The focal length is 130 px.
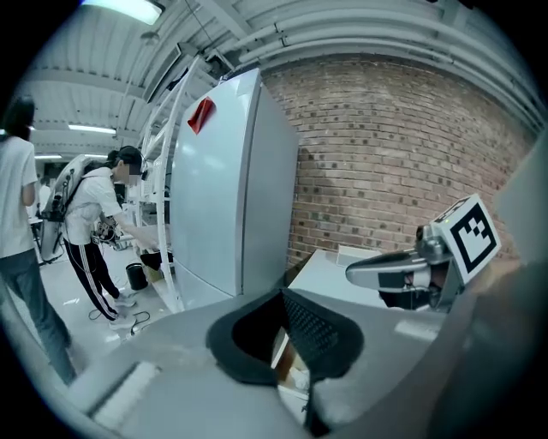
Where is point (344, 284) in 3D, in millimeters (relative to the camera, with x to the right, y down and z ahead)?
(266, 246, 444)

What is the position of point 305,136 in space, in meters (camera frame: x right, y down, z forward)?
(0.203, -0.608, 0.815)

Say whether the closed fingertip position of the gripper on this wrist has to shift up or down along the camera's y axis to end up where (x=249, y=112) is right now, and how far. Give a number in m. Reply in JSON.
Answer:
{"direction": "up", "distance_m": 0.395}

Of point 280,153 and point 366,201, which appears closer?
point 280,153

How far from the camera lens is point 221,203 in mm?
387

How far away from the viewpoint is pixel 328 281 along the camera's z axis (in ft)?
1.524

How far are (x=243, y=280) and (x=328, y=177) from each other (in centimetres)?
76.2

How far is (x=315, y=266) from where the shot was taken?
597mm

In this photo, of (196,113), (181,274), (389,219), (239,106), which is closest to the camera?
(239,106)

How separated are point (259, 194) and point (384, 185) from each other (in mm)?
735

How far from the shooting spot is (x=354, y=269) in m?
0.152

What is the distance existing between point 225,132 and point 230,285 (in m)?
0.519

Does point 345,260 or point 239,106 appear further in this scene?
point 345,260

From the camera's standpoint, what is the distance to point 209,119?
388 millimetres

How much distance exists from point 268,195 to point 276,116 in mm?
369

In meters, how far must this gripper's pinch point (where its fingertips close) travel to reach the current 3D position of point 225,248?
0.335

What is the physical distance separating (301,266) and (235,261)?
0.641 meters

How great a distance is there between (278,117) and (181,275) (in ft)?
3.091

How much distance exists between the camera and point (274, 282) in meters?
0.749

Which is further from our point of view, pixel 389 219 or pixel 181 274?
pixel 389 219

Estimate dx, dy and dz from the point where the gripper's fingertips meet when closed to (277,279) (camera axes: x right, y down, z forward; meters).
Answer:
(-0.002, 0.326, 0.685)

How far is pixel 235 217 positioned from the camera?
1.210 ft

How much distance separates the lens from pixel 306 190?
854 mm

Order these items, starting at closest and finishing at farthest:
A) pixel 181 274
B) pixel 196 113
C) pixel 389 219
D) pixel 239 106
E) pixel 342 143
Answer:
pixel 239 106
pixel 196 113
pixel 181 274
pixel 389 219
pixel 342 143

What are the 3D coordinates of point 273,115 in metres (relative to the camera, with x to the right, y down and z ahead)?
(-0.014, -0.455, 0.459)

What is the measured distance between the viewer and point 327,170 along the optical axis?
777mm

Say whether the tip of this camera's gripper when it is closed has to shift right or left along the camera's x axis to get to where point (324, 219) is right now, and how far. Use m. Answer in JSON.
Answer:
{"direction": "right", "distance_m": 0.307}
